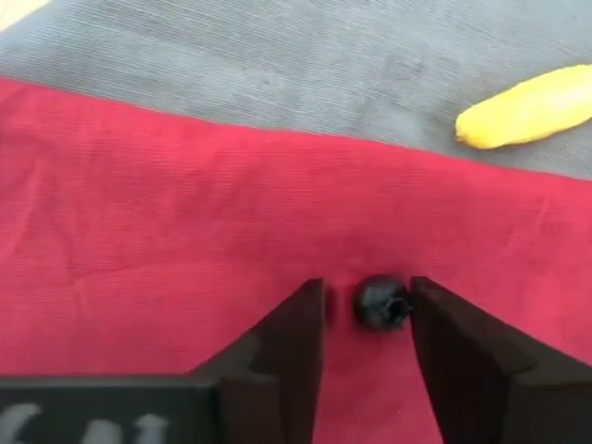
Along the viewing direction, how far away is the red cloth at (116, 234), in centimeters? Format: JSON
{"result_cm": 9.5}
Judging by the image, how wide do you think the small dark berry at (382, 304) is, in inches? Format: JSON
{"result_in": 0.5}
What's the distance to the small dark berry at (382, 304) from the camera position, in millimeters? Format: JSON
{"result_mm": 101}
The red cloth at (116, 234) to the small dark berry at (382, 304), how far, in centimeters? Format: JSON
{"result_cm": 6.7}
